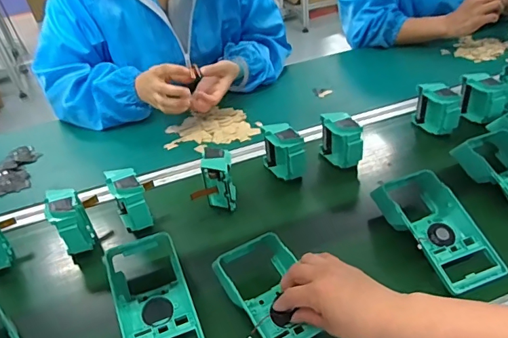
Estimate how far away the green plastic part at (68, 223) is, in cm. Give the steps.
Opposite edges: (51, 190), (82, 255)
Physical span: about 9.8 cm
Span in the image = sqrt((82 - 51)^2 + (255 - 190)^2) = 72 px
Focal length: about 440 px
Distance = focal length * physical span / span in the image = 440 * 9.8 / 72 = 59.9 cm
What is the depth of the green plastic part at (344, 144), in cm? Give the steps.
Opposite edges: (342, 112), (342, 169)
Physical span: about 9.2 cm
Span in the image = 169 - 112 = 57 px
Distance = focal length * physical span / span in the image = 440 * 9.2 / 57 = 71.0 cm
